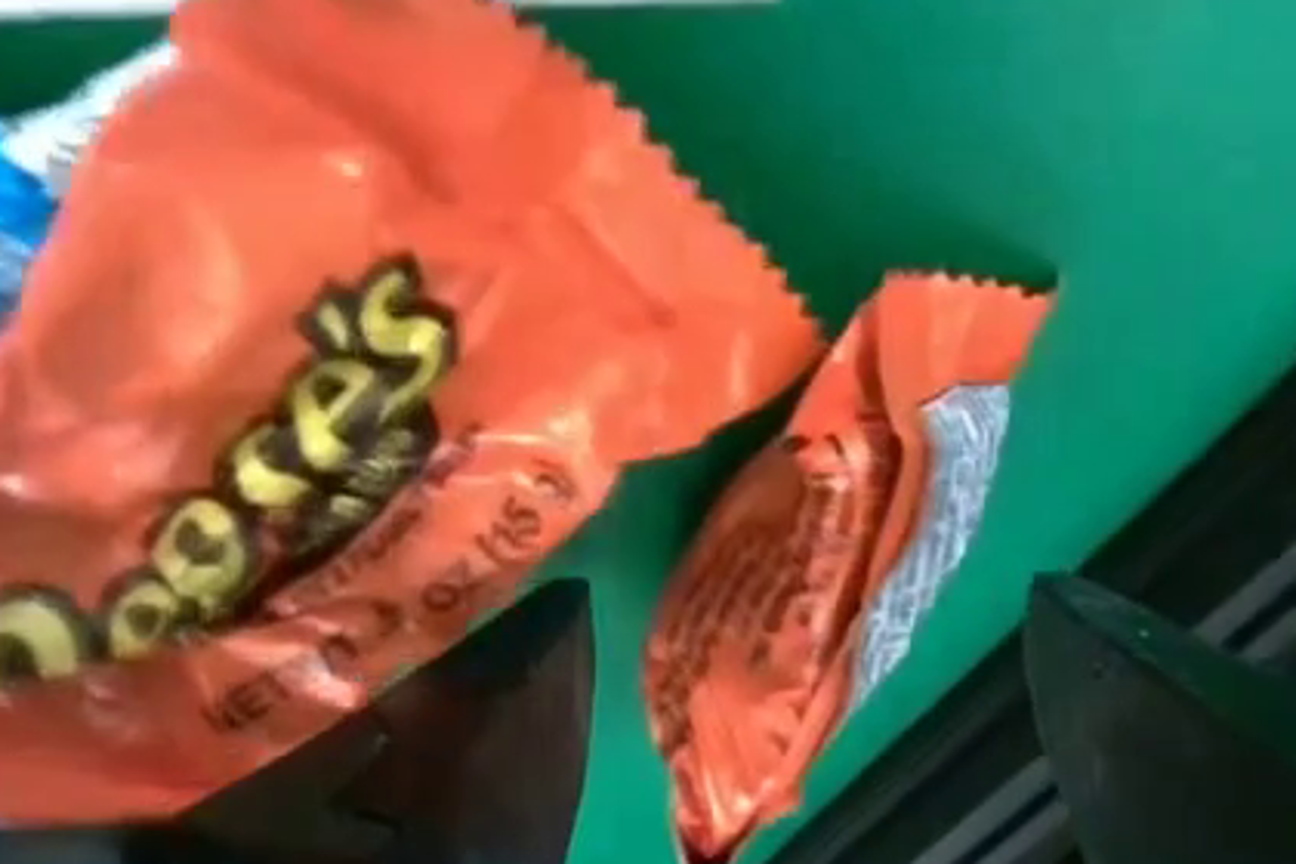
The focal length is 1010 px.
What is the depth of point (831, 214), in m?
0.09
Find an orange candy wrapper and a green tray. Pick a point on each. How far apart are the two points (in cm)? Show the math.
Orange candy wrapper: pixel (831, 538), depth: about 8.9 cm
Green tray: pixel (1183, 106), depth: about 9.2 cm
Difference across the image: about 5.1 cm
Depth difference = 9.2 - 8.9 = 0.3 cm
Total distance = sqrt(difference across the image^2 + depth difference^2) = sqrt(5.1^2 + 0.3^2) = 5.1 cm
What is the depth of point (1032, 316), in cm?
9.8
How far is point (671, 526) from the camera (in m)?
0.11
